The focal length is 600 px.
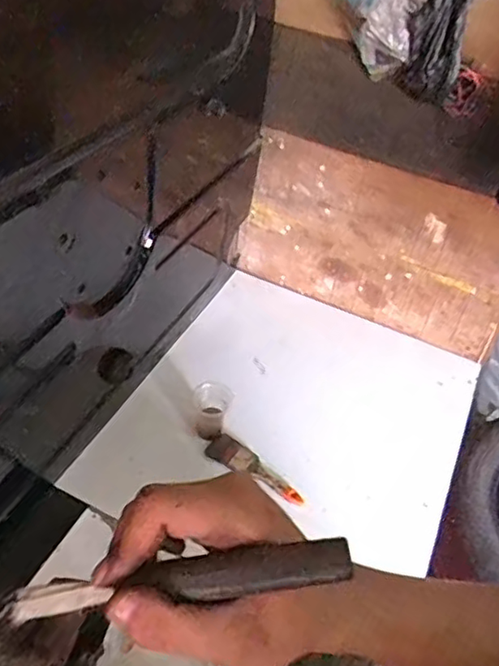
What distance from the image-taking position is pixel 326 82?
103.0cm

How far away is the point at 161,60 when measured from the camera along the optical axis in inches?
45.55

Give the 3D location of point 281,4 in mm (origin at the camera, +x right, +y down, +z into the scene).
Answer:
(53, -534, 953)

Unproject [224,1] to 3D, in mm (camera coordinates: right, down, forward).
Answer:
(-42, -554, 975)

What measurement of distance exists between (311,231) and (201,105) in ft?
1.059

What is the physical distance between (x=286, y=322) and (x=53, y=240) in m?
0.586

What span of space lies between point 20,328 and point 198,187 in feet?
1.625

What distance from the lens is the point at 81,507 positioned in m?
0.936

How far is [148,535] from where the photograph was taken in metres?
0.259

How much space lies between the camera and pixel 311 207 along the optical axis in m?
1.162

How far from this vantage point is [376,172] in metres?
1.028

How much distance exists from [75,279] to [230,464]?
15.08 inches

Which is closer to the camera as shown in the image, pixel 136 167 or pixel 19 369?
pixel 136 167

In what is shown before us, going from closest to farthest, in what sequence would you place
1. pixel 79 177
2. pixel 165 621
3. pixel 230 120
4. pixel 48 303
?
pixel 165 621 → pixel 79 177 → pixel 48 303 → pixel 230 120

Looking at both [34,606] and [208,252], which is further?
[208,252]

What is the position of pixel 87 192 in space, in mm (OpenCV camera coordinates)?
(-226, -195, 819)

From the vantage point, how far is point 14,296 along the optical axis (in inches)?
34.60

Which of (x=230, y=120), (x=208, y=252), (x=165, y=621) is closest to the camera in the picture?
(x=165, y=621)

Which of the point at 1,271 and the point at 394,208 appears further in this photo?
the point at 394,208

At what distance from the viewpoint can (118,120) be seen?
2.544 feet

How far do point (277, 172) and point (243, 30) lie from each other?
0.263m

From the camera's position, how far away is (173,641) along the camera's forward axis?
0.844ft

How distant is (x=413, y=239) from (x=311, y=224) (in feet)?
0.665
